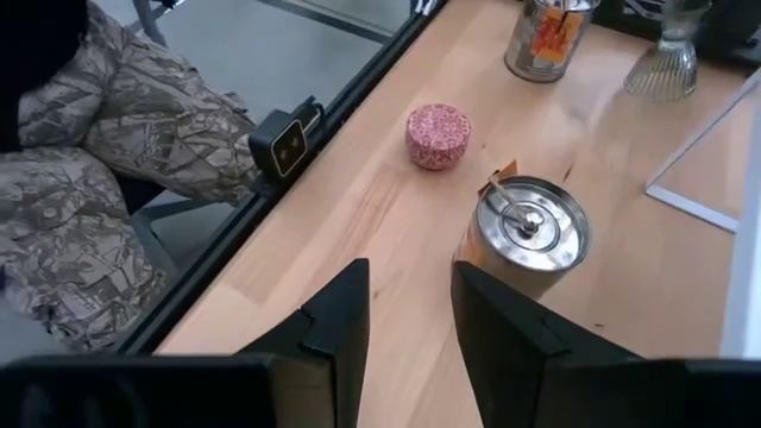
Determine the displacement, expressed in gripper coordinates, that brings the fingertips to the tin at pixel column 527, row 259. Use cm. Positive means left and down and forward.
[-8.2, 5.6, 12.1]

